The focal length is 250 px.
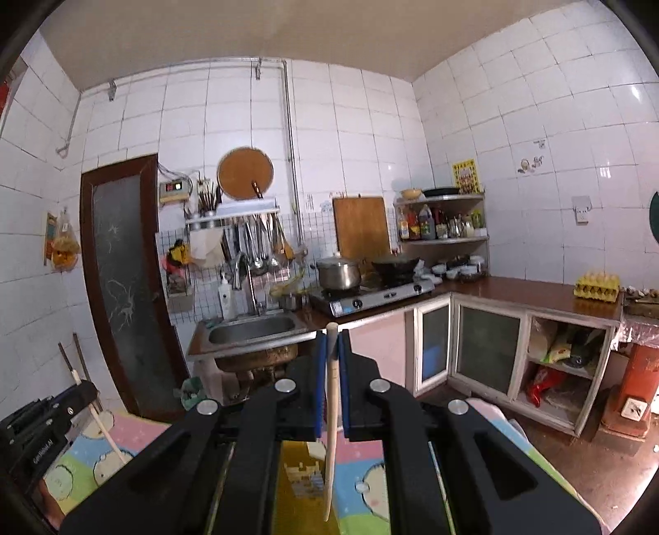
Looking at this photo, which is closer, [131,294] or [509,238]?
[131,294]

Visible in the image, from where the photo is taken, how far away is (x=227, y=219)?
1.440 m

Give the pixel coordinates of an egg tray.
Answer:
[597, 290]

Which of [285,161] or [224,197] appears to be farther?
[285,161]

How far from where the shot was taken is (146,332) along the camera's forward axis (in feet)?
4.391

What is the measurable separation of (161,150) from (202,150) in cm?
30.3

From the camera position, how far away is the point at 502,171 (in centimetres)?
148.6

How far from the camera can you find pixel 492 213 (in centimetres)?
165.7

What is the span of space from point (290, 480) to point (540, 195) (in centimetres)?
196.0

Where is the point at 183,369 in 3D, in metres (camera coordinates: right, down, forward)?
(-1.008, 0.682, 1.434)

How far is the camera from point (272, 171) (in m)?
1.580

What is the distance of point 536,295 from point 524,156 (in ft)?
3.219

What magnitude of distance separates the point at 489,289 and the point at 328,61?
2.205 meters

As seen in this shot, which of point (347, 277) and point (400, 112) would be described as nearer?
point (347, 277)

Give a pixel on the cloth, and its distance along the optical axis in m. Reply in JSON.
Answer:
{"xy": [363, 465], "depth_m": 0.361}

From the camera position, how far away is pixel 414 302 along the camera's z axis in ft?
4.603

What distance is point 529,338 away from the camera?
1.007m

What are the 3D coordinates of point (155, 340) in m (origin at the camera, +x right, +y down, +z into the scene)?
(-1.174, 0.472, 1.366)

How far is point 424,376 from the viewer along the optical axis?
4.904 feet
